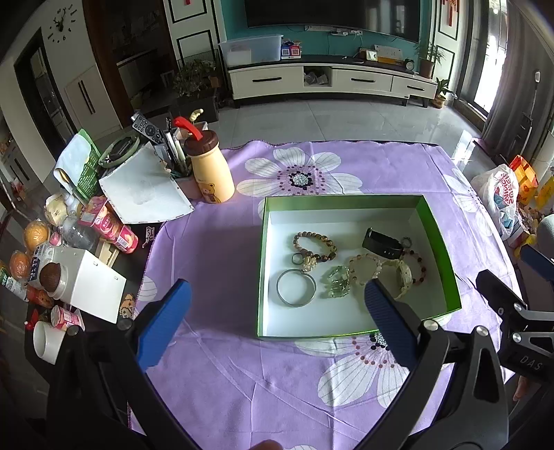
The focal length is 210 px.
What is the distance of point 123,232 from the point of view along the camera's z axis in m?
0.34

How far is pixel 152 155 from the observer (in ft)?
1.26

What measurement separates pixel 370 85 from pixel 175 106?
168.0 cm

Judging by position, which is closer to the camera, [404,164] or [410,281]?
[410,281]

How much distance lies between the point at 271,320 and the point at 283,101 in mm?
1840

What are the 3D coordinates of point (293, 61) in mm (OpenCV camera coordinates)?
(132, -1271, 1367)

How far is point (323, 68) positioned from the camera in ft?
4.81

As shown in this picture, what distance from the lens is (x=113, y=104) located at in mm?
1593

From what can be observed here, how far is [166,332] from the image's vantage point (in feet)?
0.25

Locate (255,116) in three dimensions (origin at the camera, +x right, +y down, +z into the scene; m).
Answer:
(-0.169, -0.816, 1.547)

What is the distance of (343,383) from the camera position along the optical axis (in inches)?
8.50

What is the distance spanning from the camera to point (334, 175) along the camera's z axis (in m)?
0.45

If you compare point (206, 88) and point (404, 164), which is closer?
point (404, 164)

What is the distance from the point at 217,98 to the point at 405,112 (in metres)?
1.72

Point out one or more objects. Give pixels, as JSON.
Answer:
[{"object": "bangle", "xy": [296, 288]}]

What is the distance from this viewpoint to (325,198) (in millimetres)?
322

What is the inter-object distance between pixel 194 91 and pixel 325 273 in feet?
6.13

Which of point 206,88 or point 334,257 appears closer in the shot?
point 334,257
